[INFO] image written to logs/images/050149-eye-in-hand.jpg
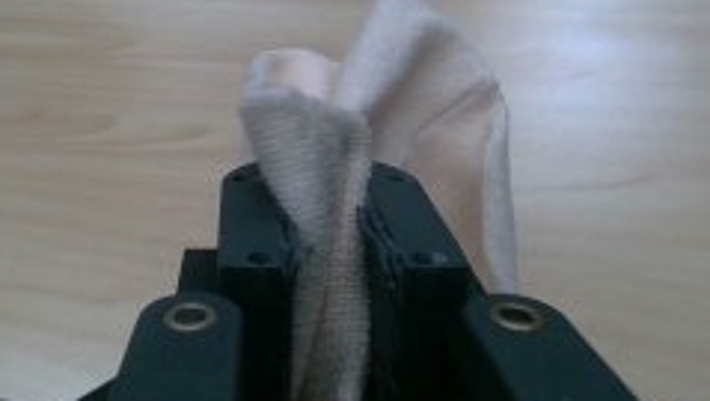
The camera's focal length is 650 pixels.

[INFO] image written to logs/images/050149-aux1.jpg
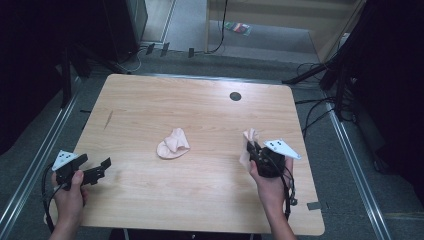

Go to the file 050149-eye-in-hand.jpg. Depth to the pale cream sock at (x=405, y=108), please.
0.145 metres
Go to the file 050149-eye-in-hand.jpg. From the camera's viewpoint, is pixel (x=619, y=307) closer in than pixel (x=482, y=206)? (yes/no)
no
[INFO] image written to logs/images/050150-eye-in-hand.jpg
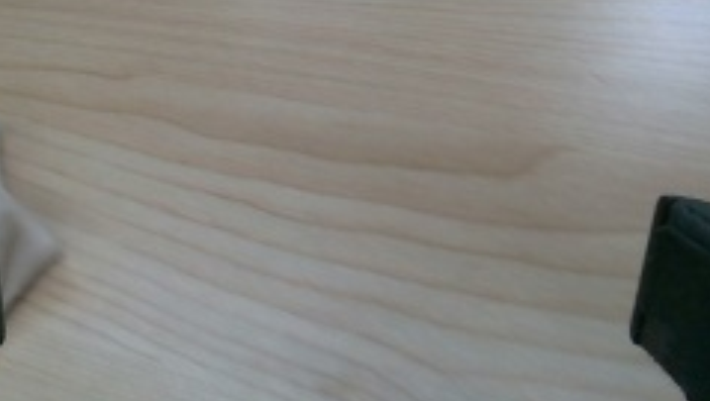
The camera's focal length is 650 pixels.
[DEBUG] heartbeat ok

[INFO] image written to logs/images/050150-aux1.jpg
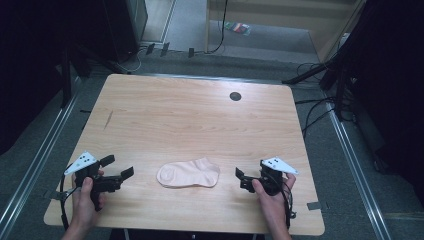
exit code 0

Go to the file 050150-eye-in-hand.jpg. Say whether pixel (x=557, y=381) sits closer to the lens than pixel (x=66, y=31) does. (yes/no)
yes
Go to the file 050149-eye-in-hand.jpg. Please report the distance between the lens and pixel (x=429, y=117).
0.147 metres
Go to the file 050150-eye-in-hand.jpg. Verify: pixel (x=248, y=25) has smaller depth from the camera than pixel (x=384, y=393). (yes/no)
no
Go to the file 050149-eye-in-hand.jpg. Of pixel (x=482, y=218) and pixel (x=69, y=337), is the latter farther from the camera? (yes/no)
yes
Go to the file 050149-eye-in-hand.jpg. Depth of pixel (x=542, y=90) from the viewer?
0.299 metres
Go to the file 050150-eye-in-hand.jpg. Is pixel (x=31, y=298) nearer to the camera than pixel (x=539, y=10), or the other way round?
pixel (x=31, y=298)
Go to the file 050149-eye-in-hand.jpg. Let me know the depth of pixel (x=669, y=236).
0.245 metres
